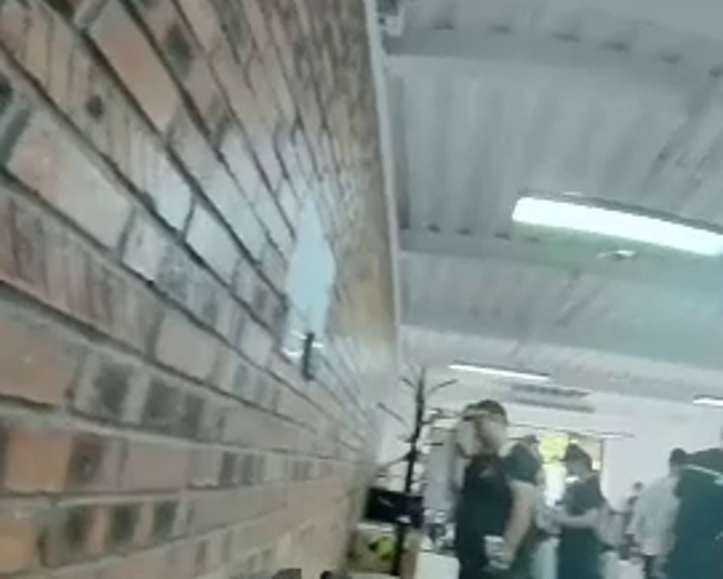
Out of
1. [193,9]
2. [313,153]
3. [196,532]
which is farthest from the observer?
[313,153]

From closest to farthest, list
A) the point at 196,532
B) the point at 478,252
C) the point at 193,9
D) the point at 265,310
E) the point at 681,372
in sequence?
the point at 193,9 < the point at 196,532 < the point at 265,310 < the point at 478,252 < the point at 681,372

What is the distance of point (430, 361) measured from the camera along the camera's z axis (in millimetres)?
3583

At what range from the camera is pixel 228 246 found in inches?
18.42

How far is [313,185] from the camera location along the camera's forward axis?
791 millimetres

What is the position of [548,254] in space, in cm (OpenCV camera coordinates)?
(127.3, -26.1, 270.1)

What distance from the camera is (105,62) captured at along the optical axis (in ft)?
0.830

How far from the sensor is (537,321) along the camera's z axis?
3577 millimetres

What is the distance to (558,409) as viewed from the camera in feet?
11.448

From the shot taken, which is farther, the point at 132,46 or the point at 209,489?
the point at 209,489

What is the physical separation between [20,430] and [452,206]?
8.513ft

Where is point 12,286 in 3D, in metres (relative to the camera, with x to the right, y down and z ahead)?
(-0.207, -0.010, 0.191)

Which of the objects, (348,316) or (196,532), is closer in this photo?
(196,532)

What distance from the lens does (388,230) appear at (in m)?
2.129

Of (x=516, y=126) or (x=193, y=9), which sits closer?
(x=193, y=9)

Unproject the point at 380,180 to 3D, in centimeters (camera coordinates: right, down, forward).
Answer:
(7.9, -45.2, 167.6)

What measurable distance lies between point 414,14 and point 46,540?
1.894 metres

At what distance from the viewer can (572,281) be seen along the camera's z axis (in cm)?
296.7

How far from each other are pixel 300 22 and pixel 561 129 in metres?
1.646

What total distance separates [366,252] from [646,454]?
12.007ft

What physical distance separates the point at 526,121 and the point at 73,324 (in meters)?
2.080

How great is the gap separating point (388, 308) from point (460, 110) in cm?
118.1

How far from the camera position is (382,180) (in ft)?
5.813
